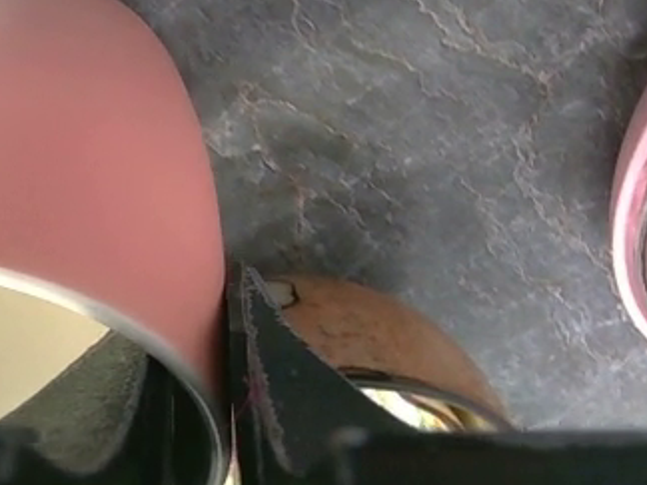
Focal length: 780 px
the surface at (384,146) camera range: 22 cm
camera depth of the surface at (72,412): 8 cm
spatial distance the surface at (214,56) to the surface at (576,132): 11 cm
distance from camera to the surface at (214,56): 19 cm
